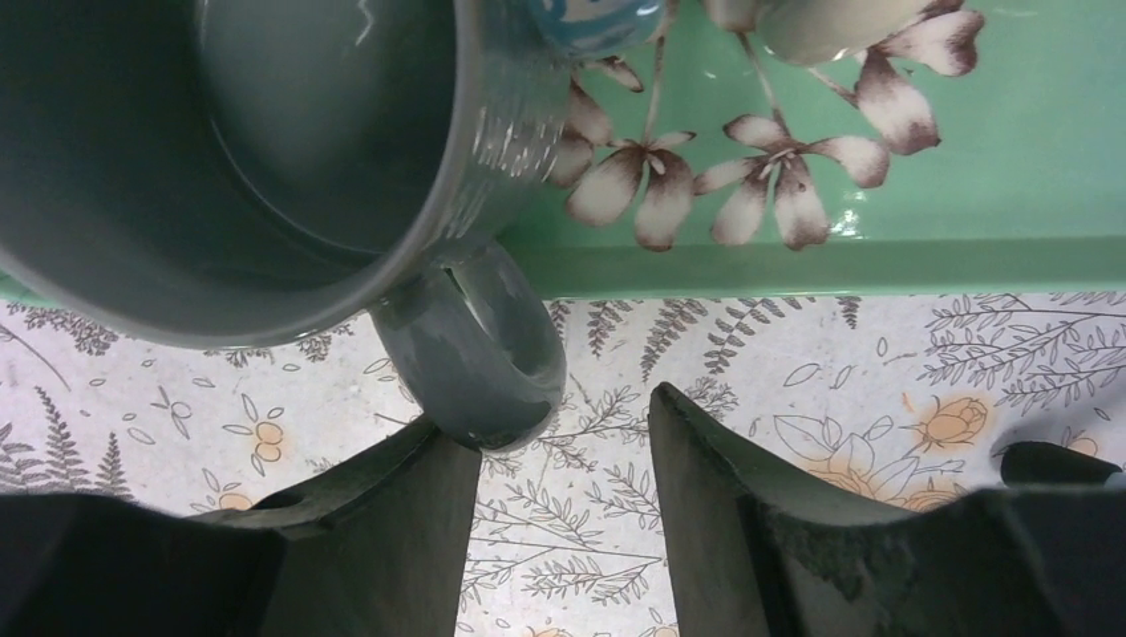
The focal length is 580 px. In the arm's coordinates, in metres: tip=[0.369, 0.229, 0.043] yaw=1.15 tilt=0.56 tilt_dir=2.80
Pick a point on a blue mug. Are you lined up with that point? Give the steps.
Blue mug: at (592, 27)
Spot straight below the gripper: (572, 343)
Gap right in the picture ≈ 0.008 m
Gap up in the picture ≈ 0.080 m
Picture right, in the arm's axes = (cos(yaw), sin(yaw)) = (cos(1.15), sin(1.15)) = (0.408, 0.913)
Picture up, in the arm's axes = (-sin(yaw), cos(yaw)) = (-0.913, 0.408)
Move = gap right × picture right + gap up × picture up = 0.008 × (0.408, 0.913) + 0.080 × (-0.913, 0.408) = (-0.070, 0.040) m
Target = tip + move = (0.369, 0.229) + (-0.070, 0.040) = (0.299, 0.269) m
Distance to move = √((-0.070)² + 0.040²) = 0.081 m
Lined up (within 0.02 m)? 0.081 ≥ 0.02, so no
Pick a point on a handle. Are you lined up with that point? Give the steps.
Handle: at (462, 324)
Spot straight below the gripper: (572, 343)
Gap right in the picture ≈ -0.012 m
Gap up in the picture ≈ 0.035 m
Picture right, in the arm's axes = (cos(yaw), sin(yaw)) = (cos(1.15), sin(1.15)) = (0.408, 0.913)
Picture up, in the arm's axes = (-sin(yaw), cos(yaw)) = (-0.913, 0.408)
Move = gap right × picture right + gap up × picture up = -0.012 × (0.408, 0.913) + 0.035 × (-0.913, 0.408) = (-0.037, 0.003) m
Target = tip + move = (0.369, 0.229) + (-0.037, 0.003) = (0.332, 0.232) m
Distance to move = √((-0.037)² + 0.003²) = 0.037 m
Lined up (within 0.02 m)? 0.037 ≥ 0.02, so no
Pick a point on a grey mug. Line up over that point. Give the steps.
Grey mug: at (299, 205)
Spot straight below the gripper: (572, 343)
Gap right in the picture ≈ -0.058 m
Gap up in the picture ≈ 0.050 m
Picture right, in the arm's axes = (cos(yaw), sin(yaw)) = (cos(1.15), sin(1.15)) = (0.408, 0.913)
Picture up, in the arm's axes = (-sin(yaw), cos(yaw)) = (-0.913, 0.408)
Move = gap right × picture right + gap up × picture up = -0.058 × (0.408, 0.913) + 0.050 × (-0.913, 0.408) = (-0.069, -0.033) m
Target = tip + move = (0.369, 0.229) + (-0.069, -0.033) = (0.300, 0.196) m
Distance to move = √((-0.069)² + (-0.033)²) = 0.076 m
Lined up already (within 0.02 m)? 0.076 ≥ 0.02, so no
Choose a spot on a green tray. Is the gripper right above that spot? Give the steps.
Green tray: at (995, 209)
Spot straight below the gripper: (572, 343)
Gap right in the picture ≈ 0.122 m
Gap up in the picture ≈ 0.044 m
Picture right, in the arm's axes = (cos(yaw), sin(yaw)) = (cos(1.15), sin(1.15)) = (0.408, 0.913)
Picture up, in the arm's axes = (-sin(yaw), cos(yaw)) = (-0.913, 0.408)
Move = gap right × picture right + gap up × picture up = 0.122 × (0.408, 0.913) + 0.044 × (-0.913, 0.408) = (0.010, 0.129) m
Target = tip + move = (0.369, 0.229) + (0.010, 0.129) = (0.379, 0.358) m
Distance to move = √(0.010² + 0.129²) = 0.129 m
Lined up (within 0.02 m)? 0.129 ≥ 0.02, so no
